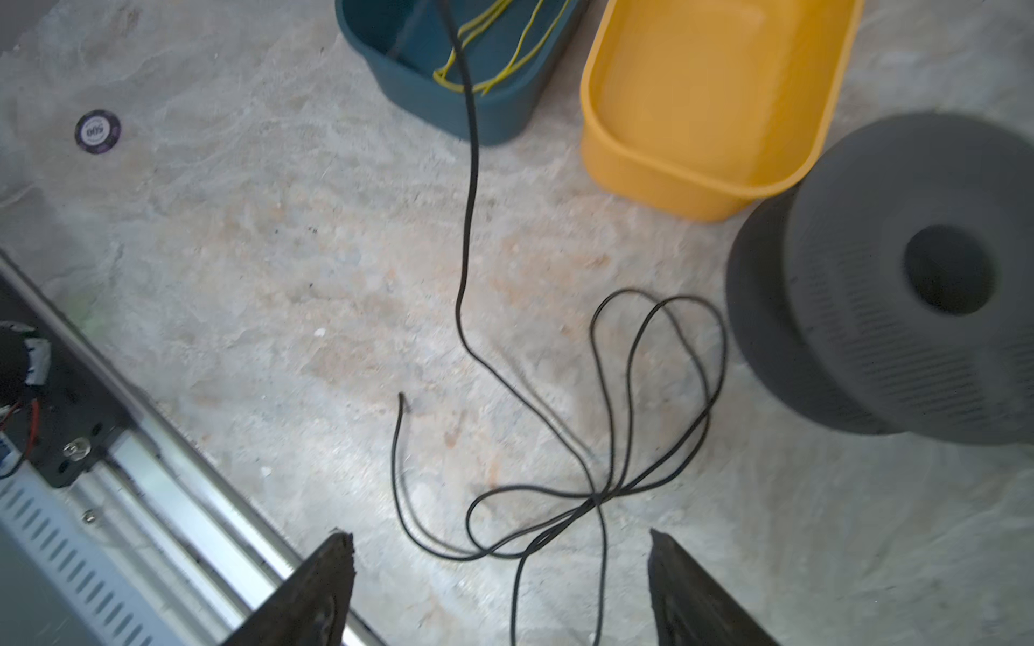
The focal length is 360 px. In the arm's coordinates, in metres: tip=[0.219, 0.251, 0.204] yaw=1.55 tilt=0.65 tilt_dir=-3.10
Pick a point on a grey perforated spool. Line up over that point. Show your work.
Grey perforated spool: pixel (910, 247)
Going straight down, the gripper lands at: (506, 465)
Gap right in the image ≈ 0.259 m
Gap up in the image ≈ 0.131 m
Image right, in the arm's axes = (cos(yaw), sin(yaw)) = (cos(1.55), sin(1.55)) = (0.021, 1.000)
Image up, in the arm's axes = (-sin(yaw), cos(yaw)) = (-1.000, 0.021)
Move = gap right * image right + gap up * image up = 0.259 * (0.021, 1.000) + 0.131 * (-1.000, 0.021) = (-0.126, 0.262) m
Goal = tip + move = (0.219, 0.251) + (-0.126, 0.262) = (0.093, 0.513) m
Length of the move = sqrt((-0.126)^2 + 0.262^2) = 0.291 m
Lined up to begin with (within 0.02 m)? 0.291 >= 0.02, so no
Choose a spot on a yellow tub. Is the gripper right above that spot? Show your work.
Yellow tub: pixel (712, 79)
Going straight down, the gripper lands at: (506, 465)
Gap right in the image ≈ 0.182 m
Gap up in the image ≈ 0.301 m
Image right, in the arm's axes = (cos(yaw), sin(yaw)) = (cos(1.55), sin(1.55)) = (0.021, 1.000)
Image up, in the arm's axes = (-sin(yaw), cos(yaw)) = (-1.000, 0.021)
Move = gap right * image right + gap up * image up = 0.182 * (0.021, 1.000) + 0.301 * (-1.000, 0.021) = (-0.297, 0.188) m
Goal = tip + move = (0.219, 0.251) + (-0.297, 0.188) = (-0.078, 0.439) m
Length of the move = sqrt((-0.297)^2 + 0.188^2) = 0.352 m
Lined up (within 0.02 m)? 0.352 >= 0.02, so no
